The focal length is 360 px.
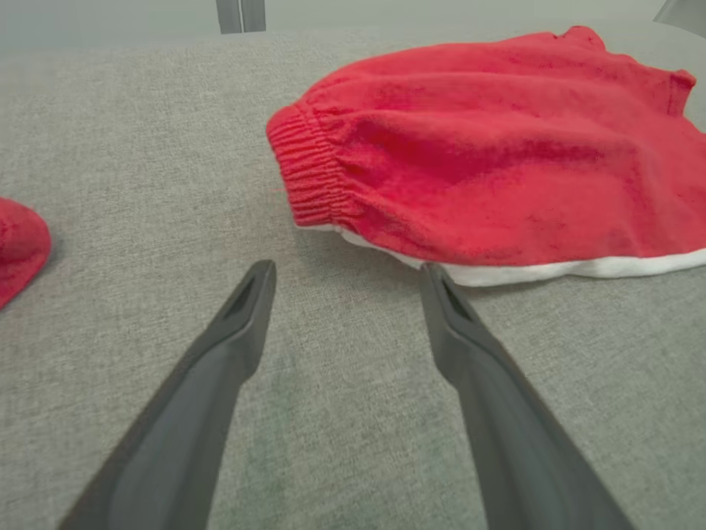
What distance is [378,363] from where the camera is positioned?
14.1 centimetres

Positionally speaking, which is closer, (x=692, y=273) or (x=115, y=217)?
(x=115, y=217)

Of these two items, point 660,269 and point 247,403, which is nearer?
point 247,403

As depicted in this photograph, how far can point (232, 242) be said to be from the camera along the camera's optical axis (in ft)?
0.52

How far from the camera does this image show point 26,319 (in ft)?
0.42

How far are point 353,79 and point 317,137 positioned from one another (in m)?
0.03

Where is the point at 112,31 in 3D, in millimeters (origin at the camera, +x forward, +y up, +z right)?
(488, 344, -353)

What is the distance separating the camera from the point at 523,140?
147 millimetres

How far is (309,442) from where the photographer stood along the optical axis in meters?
0.12

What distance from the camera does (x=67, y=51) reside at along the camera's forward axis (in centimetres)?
25.2

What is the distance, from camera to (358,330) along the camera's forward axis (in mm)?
146

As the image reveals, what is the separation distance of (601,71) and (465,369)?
0.24 metres

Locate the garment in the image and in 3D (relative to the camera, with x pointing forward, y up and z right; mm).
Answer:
(528, 169), at (153, 41, 74)

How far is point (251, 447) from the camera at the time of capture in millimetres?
120

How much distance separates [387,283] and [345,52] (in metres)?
0.22

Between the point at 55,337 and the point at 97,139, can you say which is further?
the point at 97,139

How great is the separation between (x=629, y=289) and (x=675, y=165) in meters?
0.11

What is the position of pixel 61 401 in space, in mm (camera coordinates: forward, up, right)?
(117, -47, -99)
